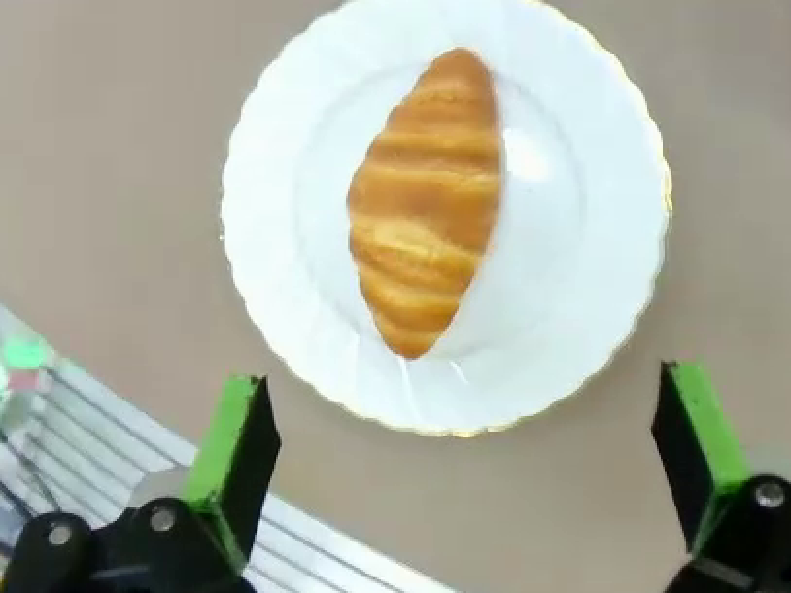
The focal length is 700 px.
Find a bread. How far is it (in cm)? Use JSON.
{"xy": [428, 201], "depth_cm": 30.6}
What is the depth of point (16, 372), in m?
0.574
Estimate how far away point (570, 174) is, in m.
0.328
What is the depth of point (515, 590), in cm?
36.1
